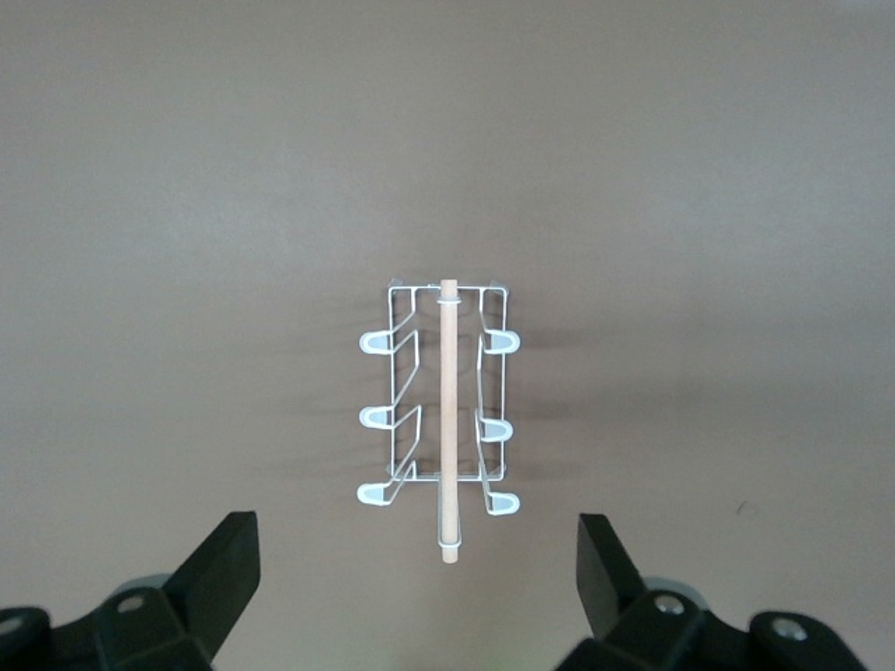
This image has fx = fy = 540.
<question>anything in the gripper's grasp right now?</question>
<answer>No, the jaws are open and not holding anything.</answer>
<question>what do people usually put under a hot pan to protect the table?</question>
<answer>A trivet</answer>
<question>How much more forward travel do the fingers need to be level with the holder @ x=506, y=341 in inches?</question>
<answer>13.7 inches</answer>
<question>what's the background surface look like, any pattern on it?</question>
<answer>It's a plain greyish-beige surface with no real pattern, just soft shadows and a tiny dark mark on the right.</answer>
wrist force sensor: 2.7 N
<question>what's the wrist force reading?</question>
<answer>2.7 N</answer>
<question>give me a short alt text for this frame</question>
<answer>White wire rack with wooden rod between gripper jaws</answer>
<question>In the wrist view, how should the gripper be shifted to sit in line with the holder @ x=506, y=341 in inches?</question>
<answer>2.4 inches to the right, 1.2 inches up</answer>
